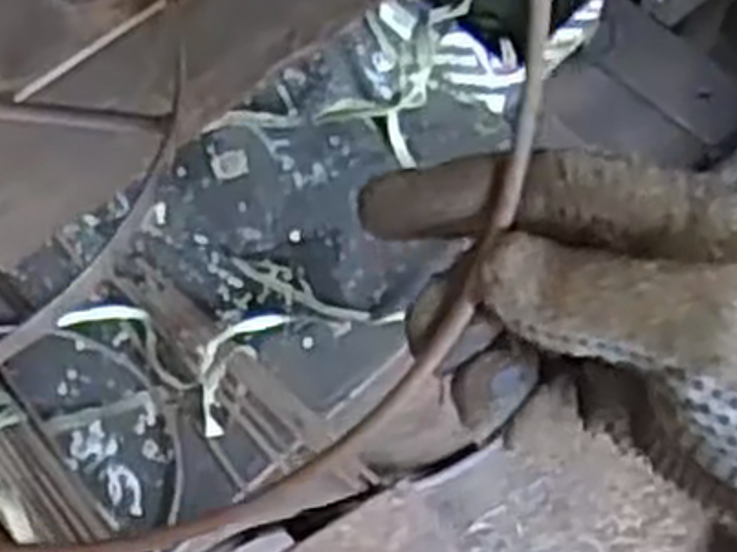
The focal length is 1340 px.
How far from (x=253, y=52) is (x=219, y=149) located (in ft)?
1.519

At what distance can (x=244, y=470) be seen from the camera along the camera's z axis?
0.954m

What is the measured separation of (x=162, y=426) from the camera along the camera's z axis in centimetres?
97.1

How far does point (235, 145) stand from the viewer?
1.082 m

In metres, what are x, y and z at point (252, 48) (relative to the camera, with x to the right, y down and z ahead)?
(-0.053, -0.104, 0.620)

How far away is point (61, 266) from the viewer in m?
1.035

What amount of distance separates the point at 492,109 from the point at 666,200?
0.758 metres

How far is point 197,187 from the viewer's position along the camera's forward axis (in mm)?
1066

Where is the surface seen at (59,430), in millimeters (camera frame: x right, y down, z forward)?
(-223, 112, 970)

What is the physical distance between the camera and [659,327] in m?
0.318

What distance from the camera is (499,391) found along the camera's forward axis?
1.156ft

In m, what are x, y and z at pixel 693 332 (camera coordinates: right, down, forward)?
(0.076, 0.013, 0.314)

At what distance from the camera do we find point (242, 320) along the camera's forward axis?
1005 mm

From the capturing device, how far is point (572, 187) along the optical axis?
0.348m
